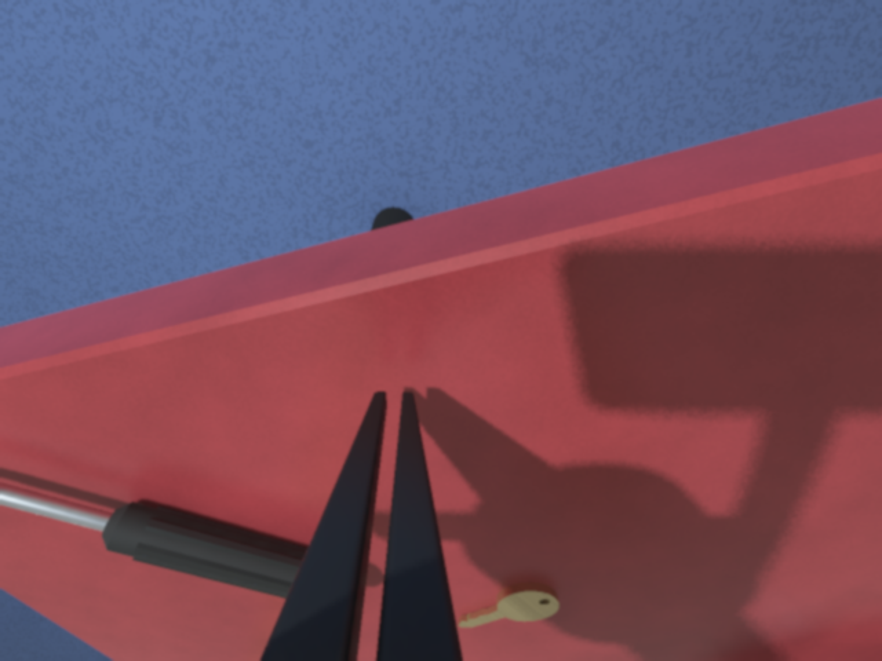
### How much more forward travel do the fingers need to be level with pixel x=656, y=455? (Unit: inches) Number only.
0.2

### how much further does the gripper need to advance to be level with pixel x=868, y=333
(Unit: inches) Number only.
0.3

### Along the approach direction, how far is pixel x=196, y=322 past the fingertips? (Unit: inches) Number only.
0.4

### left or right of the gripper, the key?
right

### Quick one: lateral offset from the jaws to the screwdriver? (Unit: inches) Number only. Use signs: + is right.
-2.5

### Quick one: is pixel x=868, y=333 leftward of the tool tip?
no

